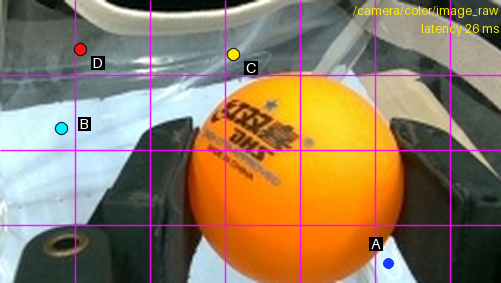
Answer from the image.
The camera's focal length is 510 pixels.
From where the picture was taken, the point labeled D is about 8.6 inches away.
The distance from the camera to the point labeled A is 14.5 inches.
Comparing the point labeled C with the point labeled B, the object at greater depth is the point labeled B.
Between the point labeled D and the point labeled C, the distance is 2.8 inches.
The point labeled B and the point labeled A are 10.4 inches apart.
